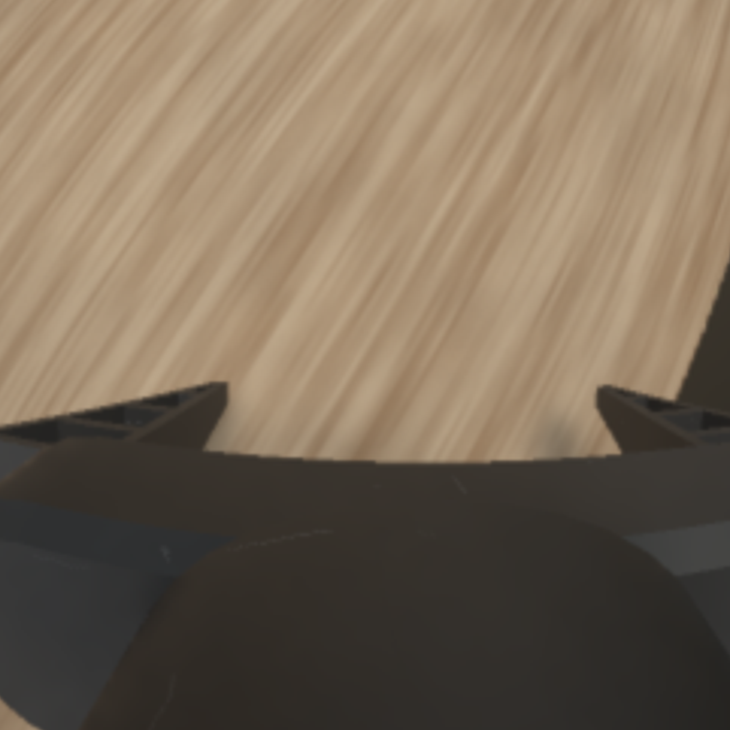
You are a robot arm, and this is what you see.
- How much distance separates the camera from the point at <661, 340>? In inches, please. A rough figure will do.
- About 8 in
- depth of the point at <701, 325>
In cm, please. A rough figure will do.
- About 21 cm
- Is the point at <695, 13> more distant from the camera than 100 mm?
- Yes
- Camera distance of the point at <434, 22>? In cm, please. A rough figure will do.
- About 21 cm
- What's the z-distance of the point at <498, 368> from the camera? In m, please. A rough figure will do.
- About 0.20 m
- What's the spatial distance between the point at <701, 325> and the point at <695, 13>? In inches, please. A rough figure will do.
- About 5 in
